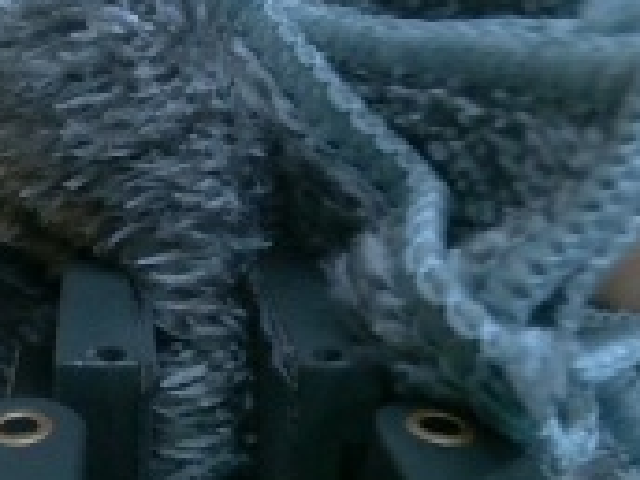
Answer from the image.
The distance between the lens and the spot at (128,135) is 3.7 in.
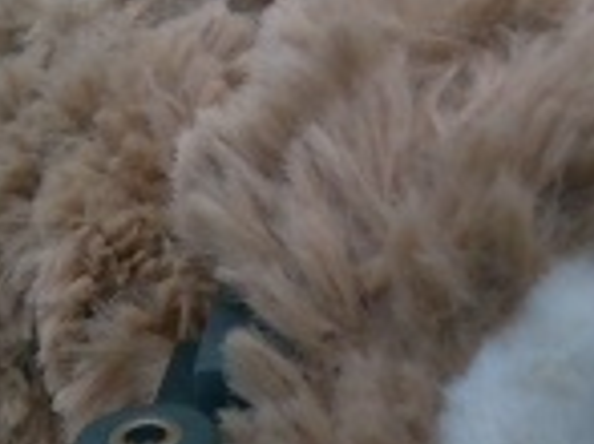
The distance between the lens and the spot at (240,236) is 3.4 in.
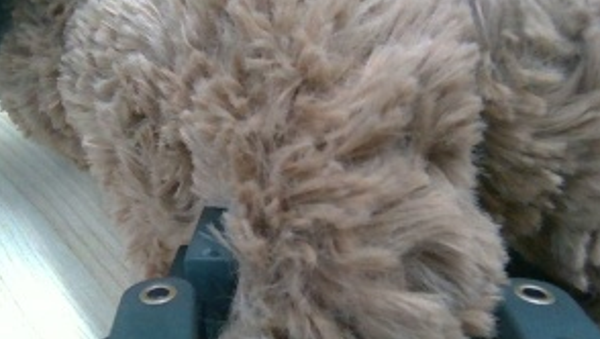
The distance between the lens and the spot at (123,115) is 4.0 in.
